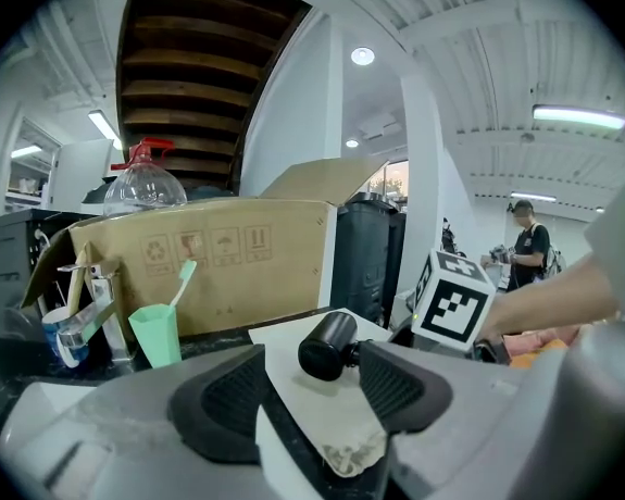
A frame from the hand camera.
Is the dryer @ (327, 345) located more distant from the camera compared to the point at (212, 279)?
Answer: no
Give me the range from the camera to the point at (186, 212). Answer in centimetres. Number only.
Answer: 22.5
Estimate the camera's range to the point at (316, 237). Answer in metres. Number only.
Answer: 0.372
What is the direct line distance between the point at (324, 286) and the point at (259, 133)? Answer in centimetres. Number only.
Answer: 165.1
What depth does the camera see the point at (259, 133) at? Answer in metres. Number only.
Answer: 1.450
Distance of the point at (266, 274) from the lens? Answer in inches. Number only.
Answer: 13.0
